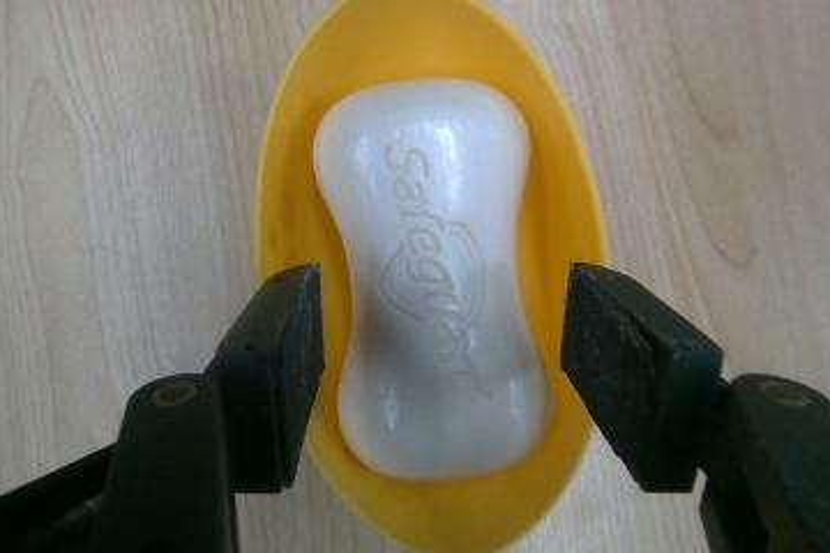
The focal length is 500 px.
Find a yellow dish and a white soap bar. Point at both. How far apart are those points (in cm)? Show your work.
Yellow dish: at (379, 40), depth ~ 12.8 cm
White soap bar: at (420, 141), depth ~ 9.5 cm
Gap across the image ~ 3.6 cm
Depth gap = 12.8 - 9.5 = 3.3 cm
Total distance = sqrt(gap across the image**2 + depth gap**2) = sqrt(3.6**2 + 3.3**2) = 4.9 cm
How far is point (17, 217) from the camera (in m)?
0.169
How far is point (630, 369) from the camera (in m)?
0.076
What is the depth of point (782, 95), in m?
0.162
